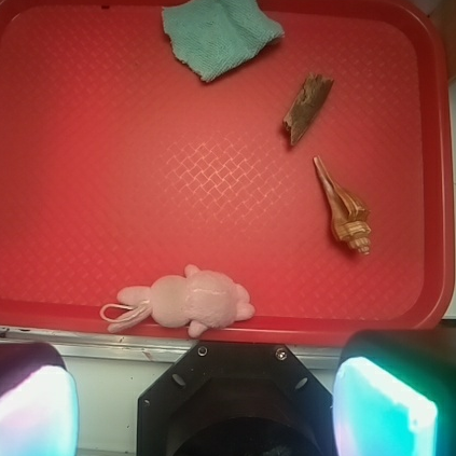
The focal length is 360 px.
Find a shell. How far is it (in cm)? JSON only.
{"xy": [345, 208], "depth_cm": 26.9}
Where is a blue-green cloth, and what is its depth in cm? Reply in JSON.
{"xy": [219, 29], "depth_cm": 29.5}
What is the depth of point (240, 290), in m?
0.271
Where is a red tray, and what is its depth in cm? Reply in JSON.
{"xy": [82, 162], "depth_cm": 30.0}
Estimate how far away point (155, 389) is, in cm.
25.3
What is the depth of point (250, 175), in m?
0.293
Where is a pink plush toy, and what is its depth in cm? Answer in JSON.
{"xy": [188, 299], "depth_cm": 25.1}
